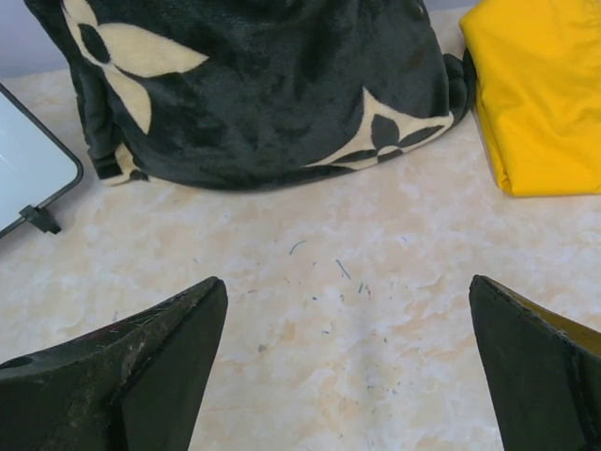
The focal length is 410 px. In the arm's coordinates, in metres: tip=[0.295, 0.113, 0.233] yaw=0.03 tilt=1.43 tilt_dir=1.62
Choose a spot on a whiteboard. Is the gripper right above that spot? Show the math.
Whiteboard: at (20, 168)
Where the gripper would land: (385, 392)
Gap right in the image ≈ -0.365 m
Gap up in the image ≈ 0.209 m
Image right, in the arm's axes = (cos(yaw), sin(yaw)) = (cos(0.03), sin(0.03)) = (1.000, 0.030)
Image up, in the arm's axes = (-sin(yaw), cos(yaw)) = (-0.030, 1.000)
Move = gap right × image right + gap up × image up = -0.365 × (1.000, 0.030) + 0.209 × (-0.030, 1.000) = (-0.371, 0.198) m
Target = tip + move = (0.295, 0.113) + (-0.371, 0.198) = (-0.076, 0.311) m
Distance to move = √((-0.371)² + 0.198²) = 0.421 m
Lined up (within 0.02 m)? 0.421 ≥ 0.02, so no
